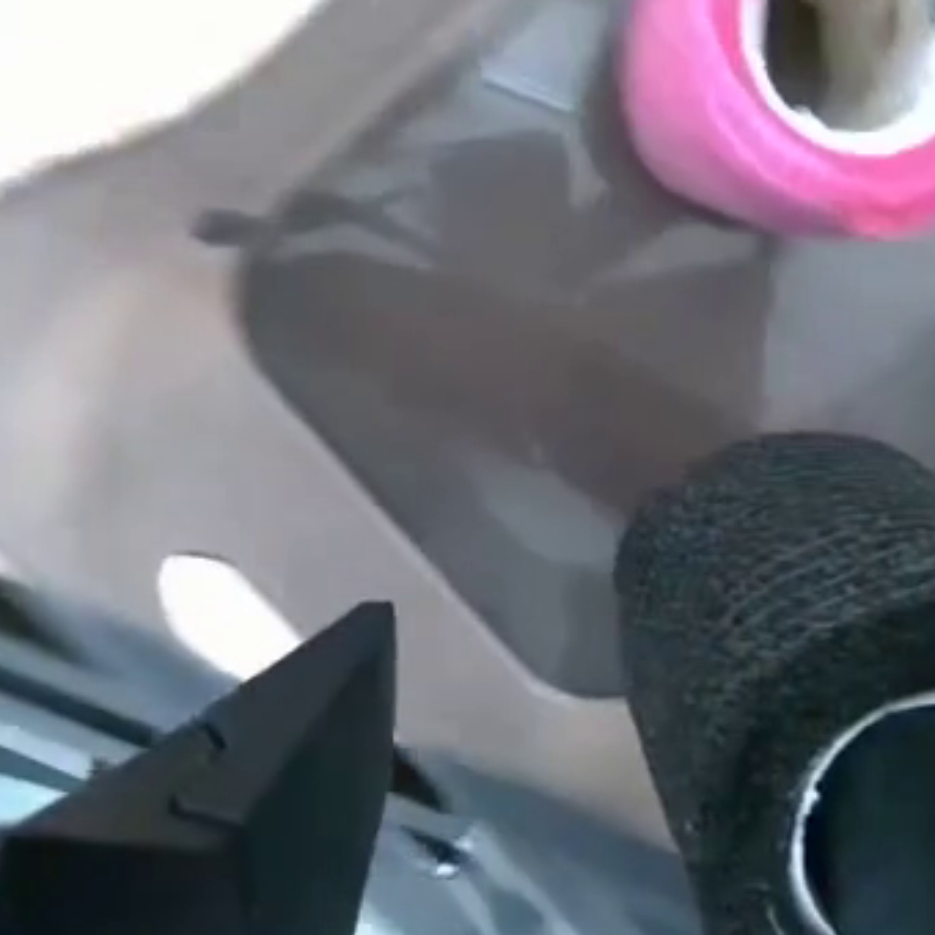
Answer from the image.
Question: depth from camera for the black roll at <864, 661>
Tell me briefly.
Answer: Depth: 0.087 meters.

Question: Which way, and how far, should the hand shift sideways to be centered on the black roll at <864, 661>? Tell me briefly.
Answer: Maybe 0.025 meters right.

